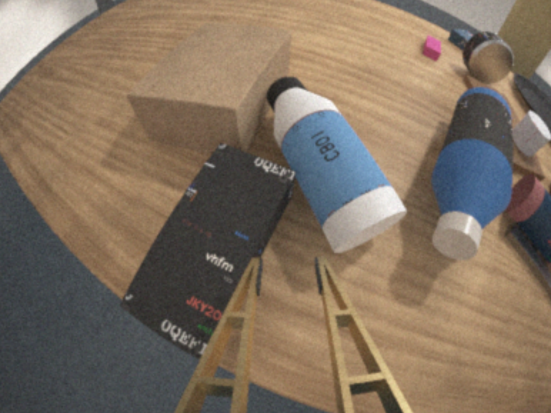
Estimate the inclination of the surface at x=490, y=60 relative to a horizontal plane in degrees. 90
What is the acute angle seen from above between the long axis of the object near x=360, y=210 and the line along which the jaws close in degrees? 67
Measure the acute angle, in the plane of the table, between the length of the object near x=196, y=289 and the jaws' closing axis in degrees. 65
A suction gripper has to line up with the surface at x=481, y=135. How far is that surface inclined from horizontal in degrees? 28
